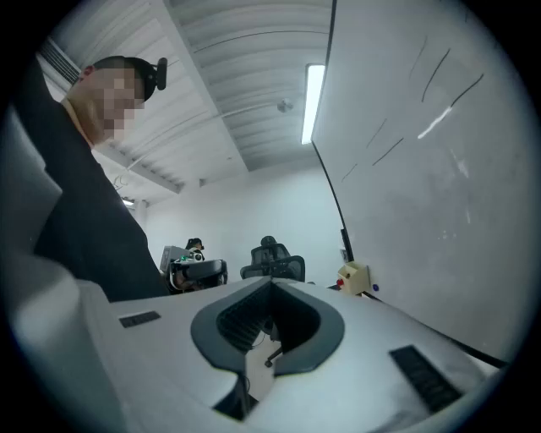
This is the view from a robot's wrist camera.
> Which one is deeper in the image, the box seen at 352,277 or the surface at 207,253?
the surface at 207,253
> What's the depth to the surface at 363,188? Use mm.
378 mm
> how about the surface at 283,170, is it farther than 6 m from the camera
no
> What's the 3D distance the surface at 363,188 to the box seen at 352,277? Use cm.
34.5 cm
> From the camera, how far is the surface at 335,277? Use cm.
210.1 cm
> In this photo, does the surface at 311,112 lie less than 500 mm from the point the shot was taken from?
no
